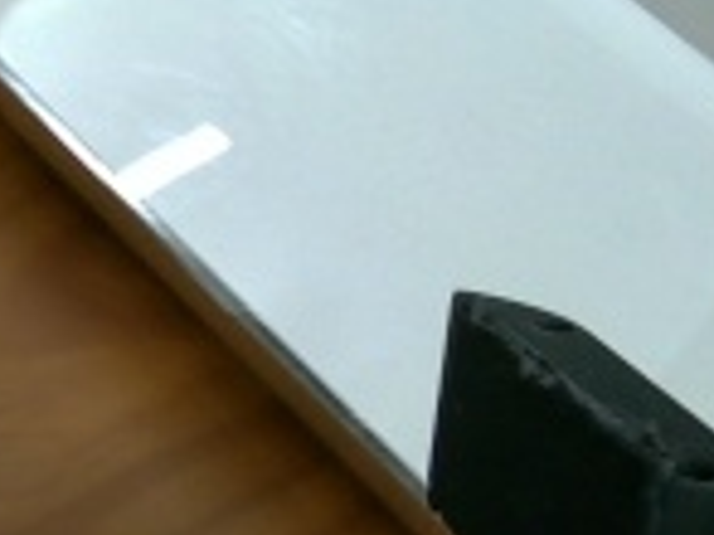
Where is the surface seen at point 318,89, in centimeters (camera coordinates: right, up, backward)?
(-0.8, 3.4, -20.8)

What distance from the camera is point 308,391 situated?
15.3 cm

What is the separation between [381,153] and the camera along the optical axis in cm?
20.6

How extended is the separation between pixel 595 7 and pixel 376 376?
116 mm

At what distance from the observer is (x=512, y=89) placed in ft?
0.754

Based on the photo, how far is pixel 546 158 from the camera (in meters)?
0.223

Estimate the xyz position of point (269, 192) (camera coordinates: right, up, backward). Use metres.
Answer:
(-0.016, 0.013, -0.190)

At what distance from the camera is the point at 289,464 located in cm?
16.3

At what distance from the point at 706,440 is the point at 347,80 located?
0.473 feet

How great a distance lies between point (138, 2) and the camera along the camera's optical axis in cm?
20.2

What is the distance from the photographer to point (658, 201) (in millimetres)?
228

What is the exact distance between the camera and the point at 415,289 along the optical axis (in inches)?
7.51

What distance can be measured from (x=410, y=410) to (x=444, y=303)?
0.076ft

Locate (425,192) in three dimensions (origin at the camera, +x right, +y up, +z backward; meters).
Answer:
(0.011, 0.014, -0.205)

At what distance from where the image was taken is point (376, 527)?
0.534 feet

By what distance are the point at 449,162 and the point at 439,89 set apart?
1.8 centimetres

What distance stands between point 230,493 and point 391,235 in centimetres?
6.1

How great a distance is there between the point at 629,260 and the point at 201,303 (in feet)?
0.301
